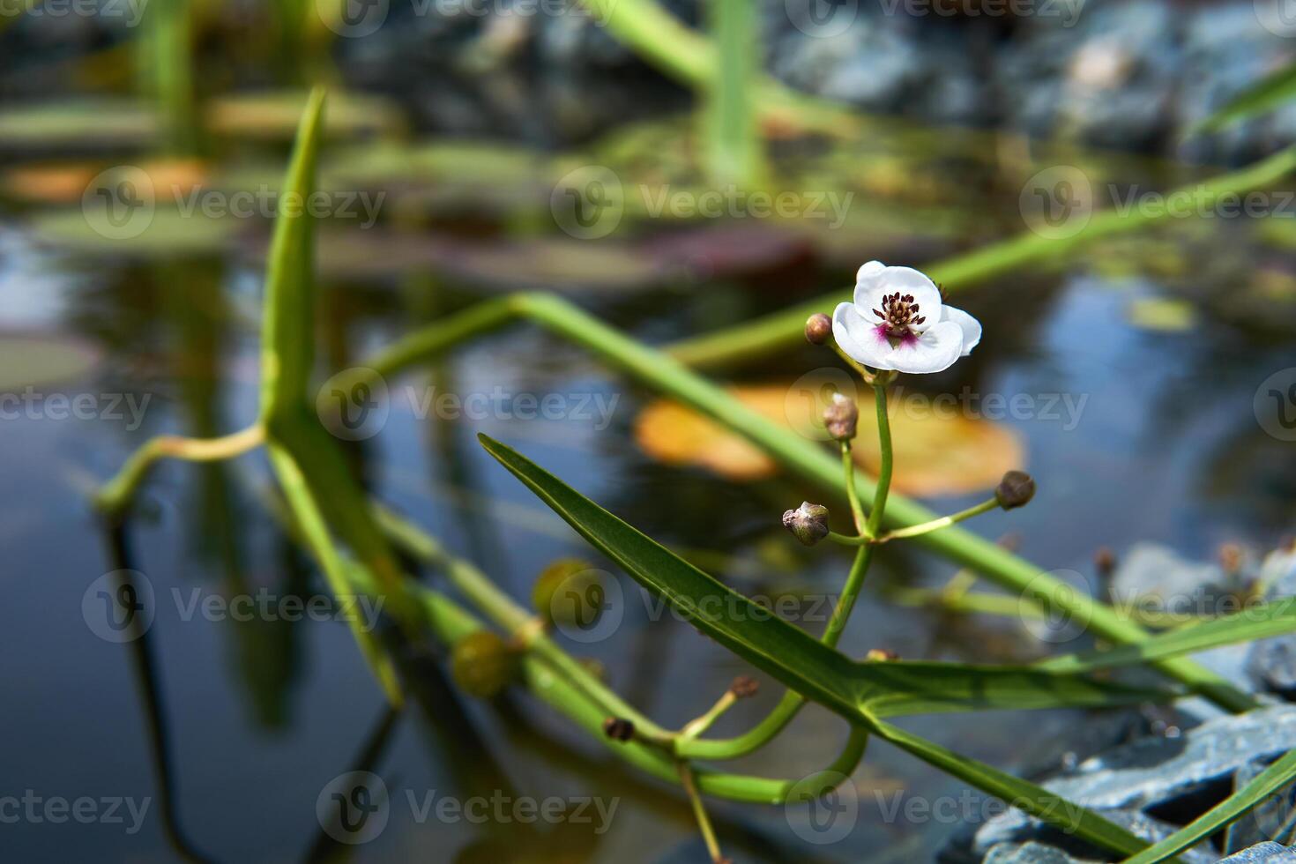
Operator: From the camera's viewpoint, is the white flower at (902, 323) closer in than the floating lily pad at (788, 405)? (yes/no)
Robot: Yes.
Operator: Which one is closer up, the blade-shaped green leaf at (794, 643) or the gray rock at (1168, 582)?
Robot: The blade-shaped green leaf.
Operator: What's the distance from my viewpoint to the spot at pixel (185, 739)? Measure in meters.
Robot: 0.358 meters.
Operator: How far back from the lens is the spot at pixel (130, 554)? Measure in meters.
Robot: 0.421 meters.
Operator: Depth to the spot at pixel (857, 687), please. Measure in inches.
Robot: 10.8 inches.
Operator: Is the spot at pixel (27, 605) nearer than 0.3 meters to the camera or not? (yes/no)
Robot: No.
